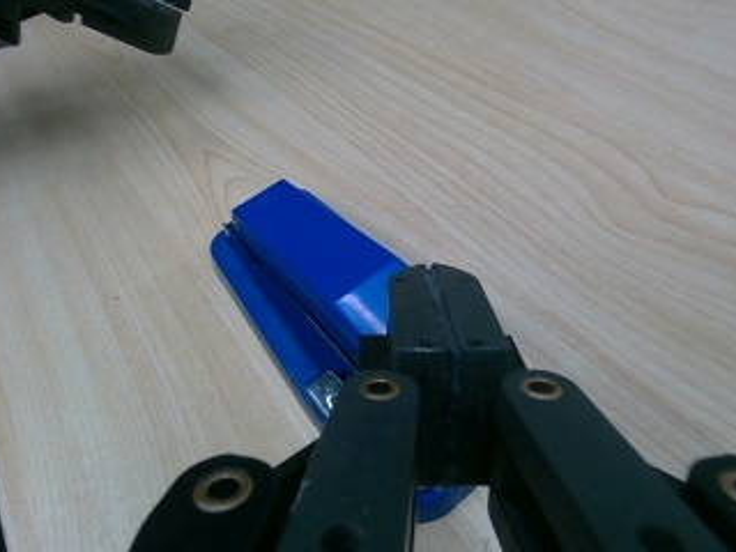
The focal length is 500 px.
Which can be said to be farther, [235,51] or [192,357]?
[235,51]

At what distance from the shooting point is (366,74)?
278mm

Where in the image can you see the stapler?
(300,251)

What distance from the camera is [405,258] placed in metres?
0.194

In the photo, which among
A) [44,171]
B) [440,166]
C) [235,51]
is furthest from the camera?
[235,51]

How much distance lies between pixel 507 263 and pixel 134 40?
203 mm

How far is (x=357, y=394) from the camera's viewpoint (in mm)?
70

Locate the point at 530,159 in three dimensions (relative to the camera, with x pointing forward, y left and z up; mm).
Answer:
(216, -71, 51)

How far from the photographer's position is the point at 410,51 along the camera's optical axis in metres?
0.287

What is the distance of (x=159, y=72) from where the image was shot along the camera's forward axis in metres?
0.319

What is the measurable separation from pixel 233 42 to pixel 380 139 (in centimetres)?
15.4

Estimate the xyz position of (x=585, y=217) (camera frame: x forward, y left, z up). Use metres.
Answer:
(0.192, -0.085, 0.023)

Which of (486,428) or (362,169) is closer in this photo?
(486,428)

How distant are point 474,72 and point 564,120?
6.1cm

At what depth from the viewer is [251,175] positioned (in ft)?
0.789

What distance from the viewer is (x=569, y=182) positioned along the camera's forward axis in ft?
0.670

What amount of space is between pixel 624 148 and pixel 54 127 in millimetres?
310

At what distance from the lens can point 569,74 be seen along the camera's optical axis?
249 mm
